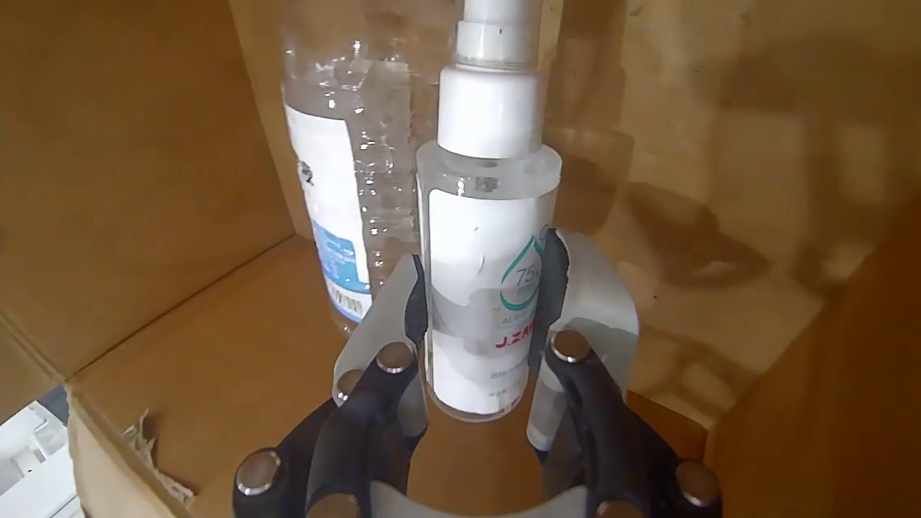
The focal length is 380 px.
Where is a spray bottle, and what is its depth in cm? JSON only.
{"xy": [488, 177], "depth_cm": 9.4}
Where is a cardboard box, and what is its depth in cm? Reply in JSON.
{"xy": [768, 49], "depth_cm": 9.3}
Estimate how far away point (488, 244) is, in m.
0.101
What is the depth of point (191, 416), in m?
0.172
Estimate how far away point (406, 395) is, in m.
0.083
